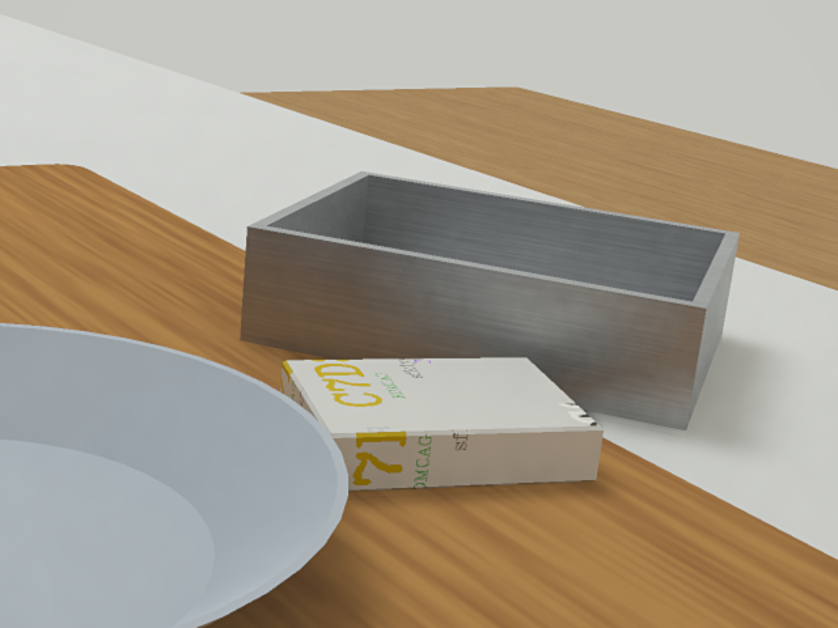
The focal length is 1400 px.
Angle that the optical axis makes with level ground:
17°
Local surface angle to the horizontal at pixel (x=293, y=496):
41°
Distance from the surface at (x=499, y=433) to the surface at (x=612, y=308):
0.064m
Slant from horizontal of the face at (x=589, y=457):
90°
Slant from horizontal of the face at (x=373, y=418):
0°
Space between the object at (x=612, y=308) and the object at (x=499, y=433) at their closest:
0.007m
